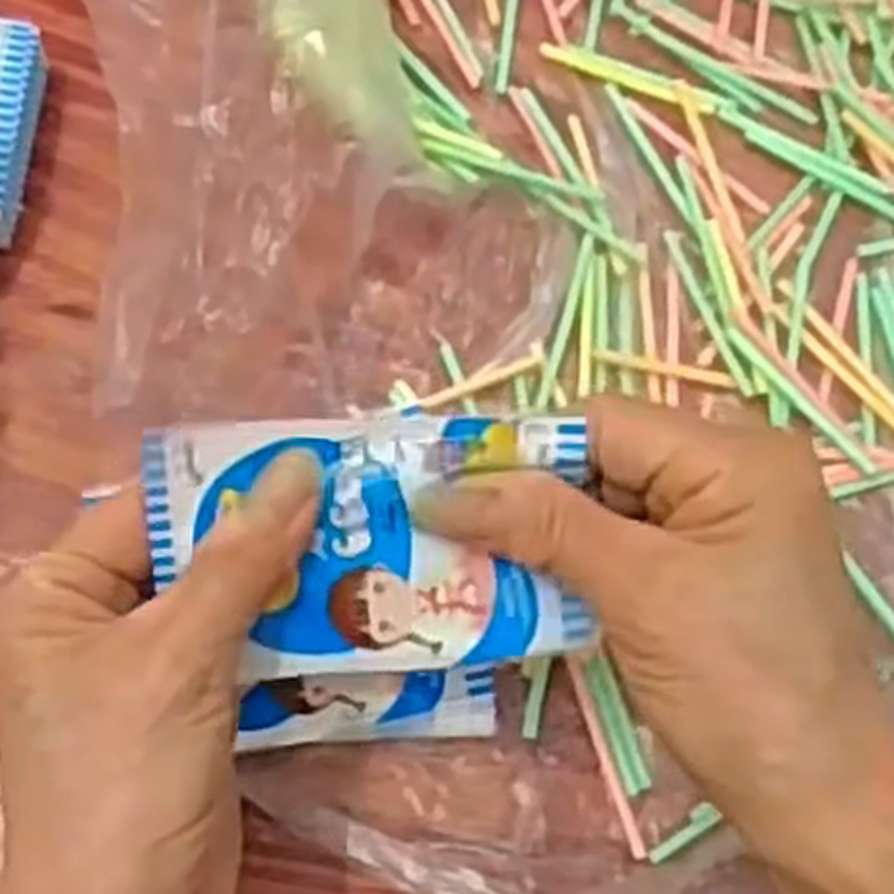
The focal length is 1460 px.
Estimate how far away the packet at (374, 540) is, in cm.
34.8
